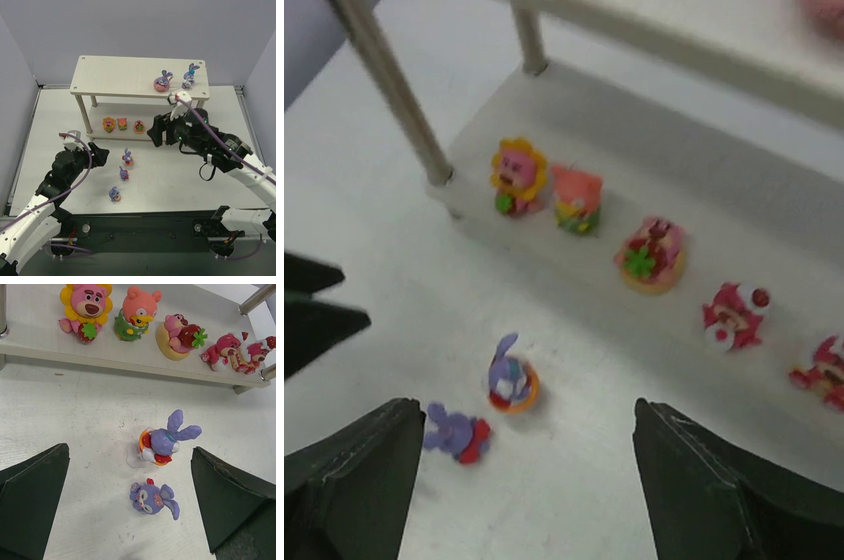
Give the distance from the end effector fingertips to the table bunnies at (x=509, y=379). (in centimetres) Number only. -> 27.6
